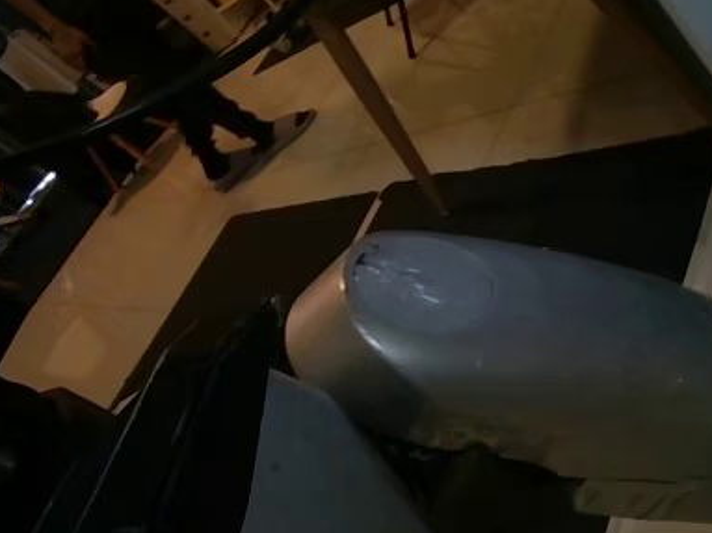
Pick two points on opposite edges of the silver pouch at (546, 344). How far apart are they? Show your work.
Physical size ≈ 8.4 cm
Opposite edges: (516, 459), (570, 254)
Apparent size = √((570 − 516)² + (459 − 254)²) = 212 px
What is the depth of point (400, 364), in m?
0.252
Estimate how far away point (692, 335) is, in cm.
29.4
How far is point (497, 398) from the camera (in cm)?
25.9
